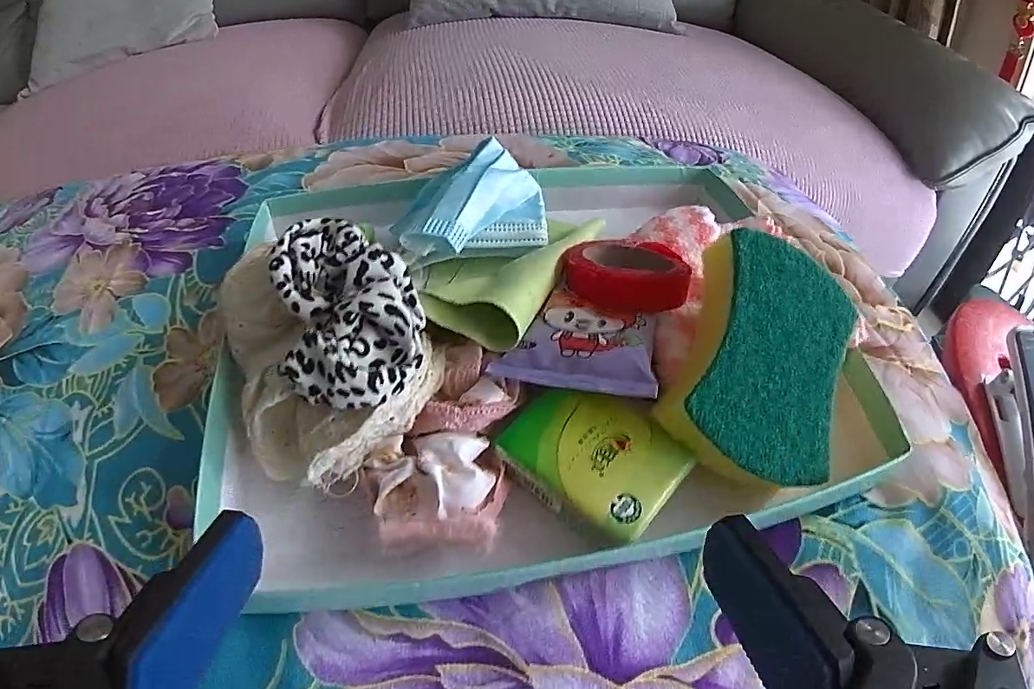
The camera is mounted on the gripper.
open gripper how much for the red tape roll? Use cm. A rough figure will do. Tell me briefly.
Best guess: 6 centimeters.
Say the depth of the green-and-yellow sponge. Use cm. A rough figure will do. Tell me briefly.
17 centimeters or so.
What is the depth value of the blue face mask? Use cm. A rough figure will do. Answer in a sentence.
Its depth is about 25 centimeters.
